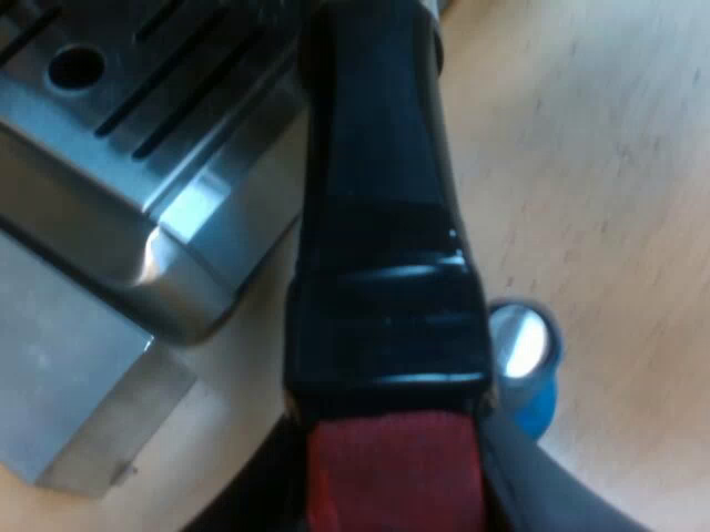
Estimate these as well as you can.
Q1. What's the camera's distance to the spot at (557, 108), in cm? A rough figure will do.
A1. Approx. 29 cm

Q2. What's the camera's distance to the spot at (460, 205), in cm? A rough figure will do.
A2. Approx. 27 cm

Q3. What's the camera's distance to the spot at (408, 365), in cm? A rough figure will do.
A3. Approx. 8 cm

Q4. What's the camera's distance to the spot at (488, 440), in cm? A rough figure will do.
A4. Approx. 9 cm

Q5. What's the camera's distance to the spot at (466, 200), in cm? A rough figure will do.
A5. Approx. 27 cm

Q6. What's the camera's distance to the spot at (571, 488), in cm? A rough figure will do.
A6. Approx. 8 cm

